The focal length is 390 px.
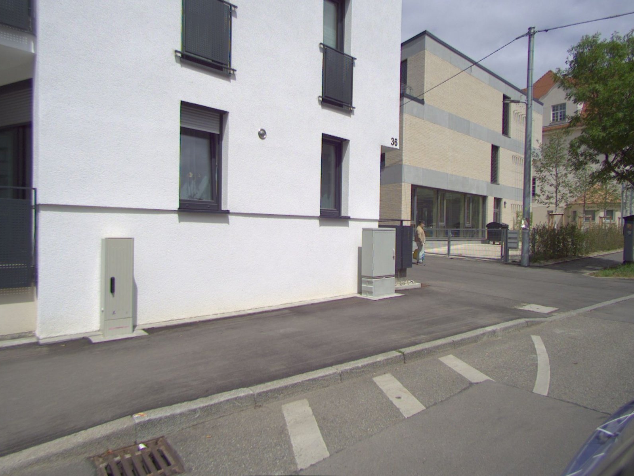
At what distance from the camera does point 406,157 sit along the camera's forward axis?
21.1m

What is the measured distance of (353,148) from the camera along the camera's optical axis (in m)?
8.28

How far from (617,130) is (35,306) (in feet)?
51.1

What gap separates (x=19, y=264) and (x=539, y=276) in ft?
42.5

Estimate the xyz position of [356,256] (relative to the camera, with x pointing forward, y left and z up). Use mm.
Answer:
(8473, -828, -376)

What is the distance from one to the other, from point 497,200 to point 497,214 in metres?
1.61

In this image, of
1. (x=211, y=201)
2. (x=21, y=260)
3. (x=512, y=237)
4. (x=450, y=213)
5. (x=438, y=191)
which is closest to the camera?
(x=21, y=260)

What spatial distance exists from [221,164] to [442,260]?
12492 mm

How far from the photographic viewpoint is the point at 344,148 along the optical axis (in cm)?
831

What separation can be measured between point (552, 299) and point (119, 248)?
8544 millimetres

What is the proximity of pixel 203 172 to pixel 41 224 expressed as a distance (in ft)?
8.11

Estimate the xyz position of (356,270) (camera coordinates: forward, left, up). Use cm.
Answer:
(849, -82, -67)

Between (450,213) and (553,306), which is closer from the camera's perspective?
(553,306)

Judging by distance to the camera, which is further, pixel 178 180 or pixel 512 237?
pixel 512 237

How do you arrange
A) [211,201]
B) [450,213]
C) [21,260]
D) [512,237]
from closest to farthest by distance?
[21,260], [211,201], [512,237], [450,213]

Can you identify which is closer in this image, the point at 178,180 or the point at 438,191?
the point at 178,180

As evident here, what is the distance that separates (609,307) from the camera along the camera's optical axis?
8128mm

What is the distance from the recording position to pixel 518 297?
8.88m

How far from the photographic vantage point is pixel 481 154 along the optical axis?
88.0 ft

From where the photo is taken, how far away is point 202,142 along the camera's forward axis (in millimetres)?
6443

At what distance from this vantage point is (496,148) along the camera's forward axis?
2877 cm

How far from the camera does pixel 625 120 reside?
1240 centimetres

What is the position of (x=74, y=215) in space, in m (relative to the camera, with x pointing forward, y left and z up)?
(4.79, 3.06, 0.28)
